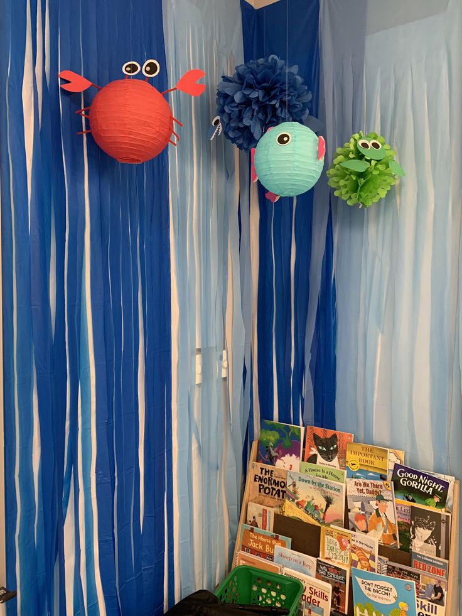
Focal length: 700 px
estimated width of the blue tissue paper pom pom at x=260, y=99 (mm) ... 318
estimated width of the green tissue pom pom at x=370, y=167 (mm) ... 228
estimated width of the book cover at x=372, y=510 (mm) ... 181
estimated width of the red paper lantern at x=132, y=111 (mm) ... 291
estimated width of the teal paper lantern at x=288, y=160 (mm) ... 229
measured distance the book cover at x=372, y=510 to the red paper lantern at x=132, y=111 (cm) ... 160.7
